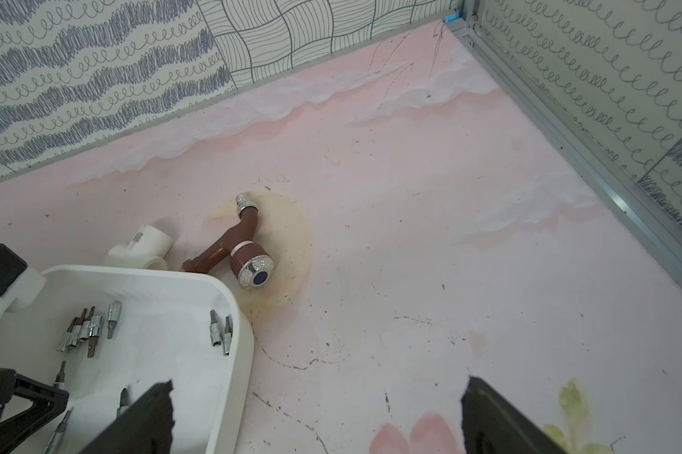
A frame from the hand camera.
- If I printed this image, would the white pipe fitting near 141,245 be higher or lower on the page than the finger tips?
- Higher.
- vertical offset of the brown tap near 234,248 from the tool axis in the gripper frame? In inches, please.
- Down 2.9 in.
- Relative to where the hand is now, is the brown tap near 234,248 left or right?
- Left.
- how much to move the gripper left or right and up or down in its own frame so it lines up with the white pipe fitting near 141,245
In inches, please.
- Left 7.4 in, down 3.2 in.
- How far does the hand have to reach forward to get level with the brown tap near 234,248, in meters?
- ~0.202 m.
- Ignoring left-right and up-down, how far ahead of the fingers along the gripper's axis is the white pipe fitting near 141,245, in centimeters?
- ~21.9 cm.
